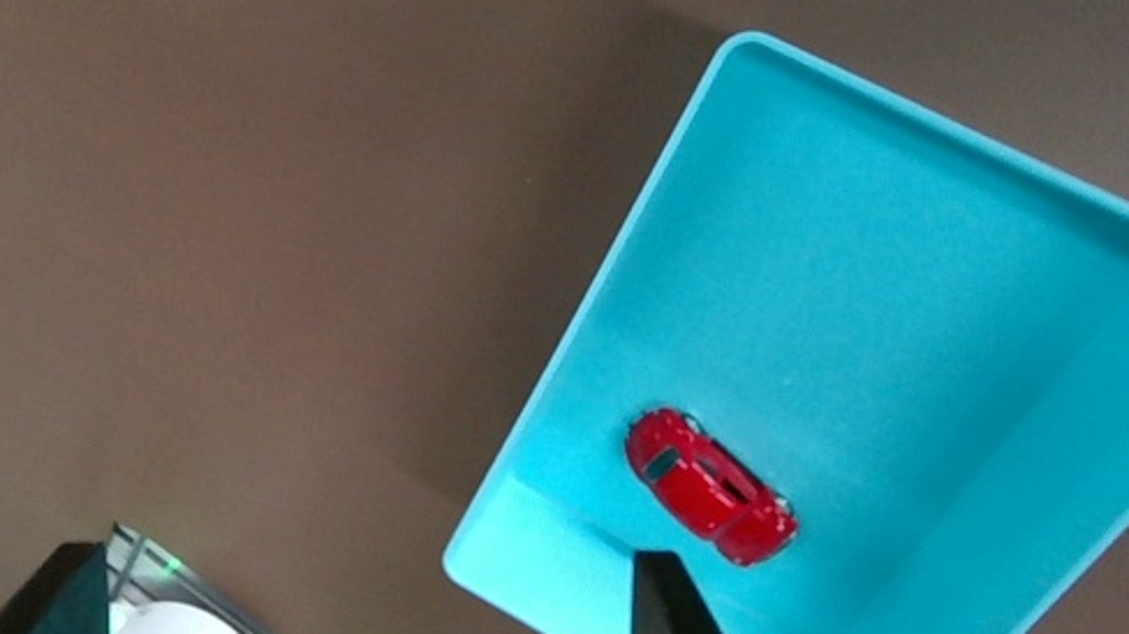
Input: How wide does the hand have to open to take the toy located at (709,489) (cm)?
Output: 5 cm
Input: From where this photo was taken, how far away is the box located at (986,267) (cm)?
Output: 44 cm
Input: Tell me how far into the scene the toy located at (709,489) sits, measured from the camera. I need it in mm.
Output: 488 mm
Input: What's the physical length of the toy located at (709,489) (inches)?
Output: 4 in
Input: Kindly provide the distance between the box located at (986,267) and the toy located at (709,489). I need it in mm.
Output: 180 mm
